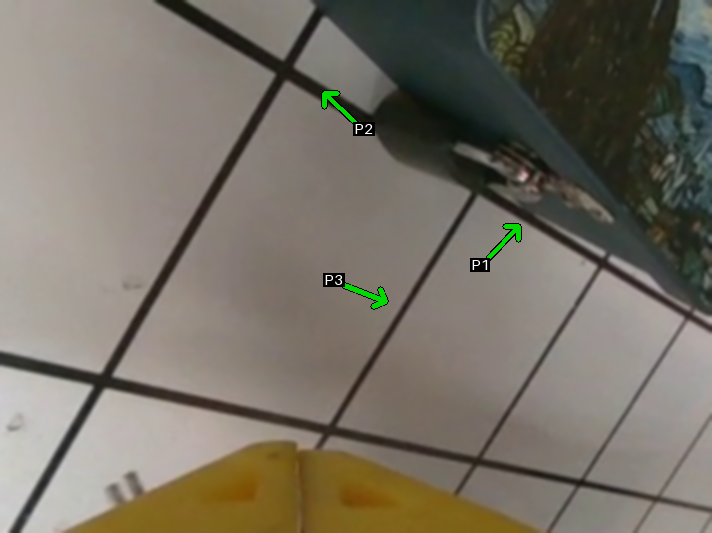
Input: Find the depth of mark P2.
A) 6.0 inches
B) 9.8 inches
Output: B)
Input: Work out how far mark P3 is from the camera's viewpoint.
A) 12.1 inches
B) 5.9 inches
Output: A)
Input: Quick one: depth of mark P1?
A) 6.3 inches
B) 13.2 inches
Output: B)
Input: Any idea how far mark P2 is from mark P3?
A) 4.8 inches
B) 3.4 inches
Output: B)
